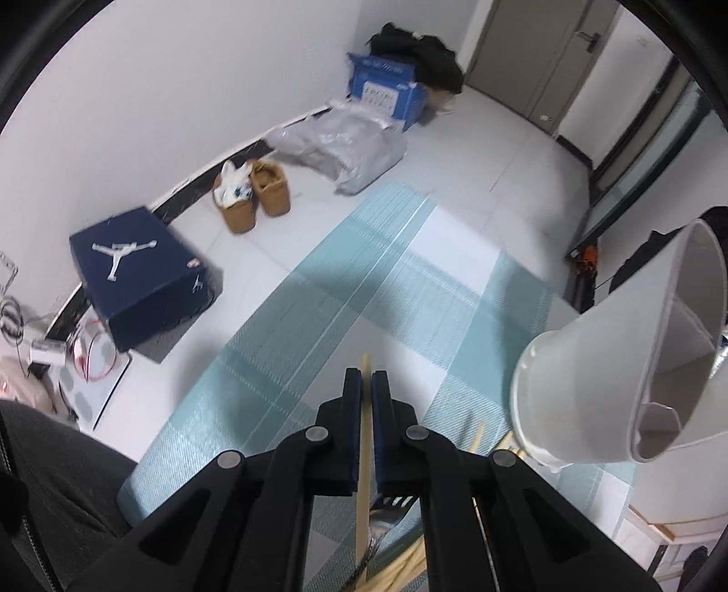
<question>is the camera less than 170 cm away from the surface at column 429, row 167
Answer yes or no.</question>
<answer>Yes</answer>
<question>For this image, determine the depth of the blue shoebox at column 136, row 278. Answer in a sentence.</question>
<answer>The image puts the blue shoebox at column 136, row 278 at a depth of 41.6 cm.</answer>
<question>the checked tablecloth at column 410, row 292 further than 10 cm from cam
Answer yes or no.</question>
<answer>Yes</answer>
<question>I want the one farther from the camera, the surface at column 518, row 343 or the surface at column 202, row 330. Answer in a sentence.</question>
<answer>Of the two, the surface at column 518, row 343 and the surface at column 202, row 330, the farther is the surface at column 202, row 330.</answer>
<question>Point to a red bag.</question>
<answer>The camera can't see the red bag from here.</answer>
